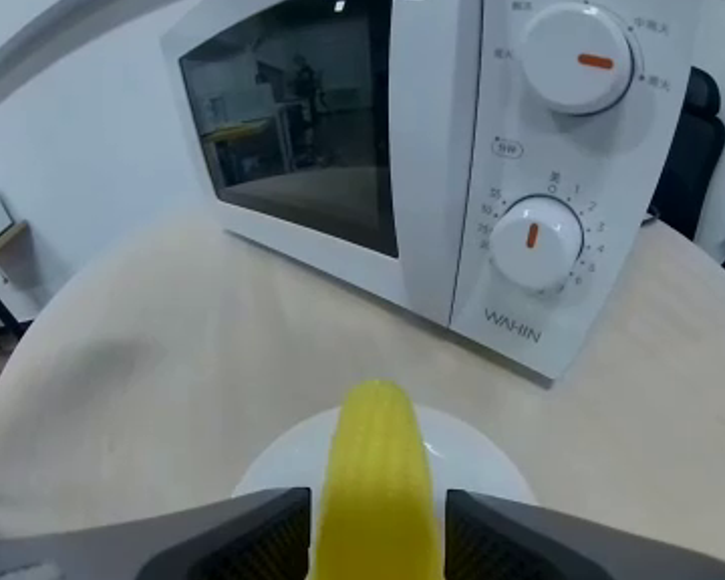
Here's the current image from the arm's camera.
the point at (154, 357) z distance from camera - 231 millimetres
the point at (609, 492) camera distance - 113 millimetres
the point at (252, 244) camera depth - 376 millimetres
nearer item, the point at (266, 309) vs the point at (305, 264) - the point at (266, 309)
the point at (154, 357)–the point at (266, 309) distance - 108 millimetres
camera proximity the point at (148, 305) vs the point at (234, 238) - the point at (148, 305)
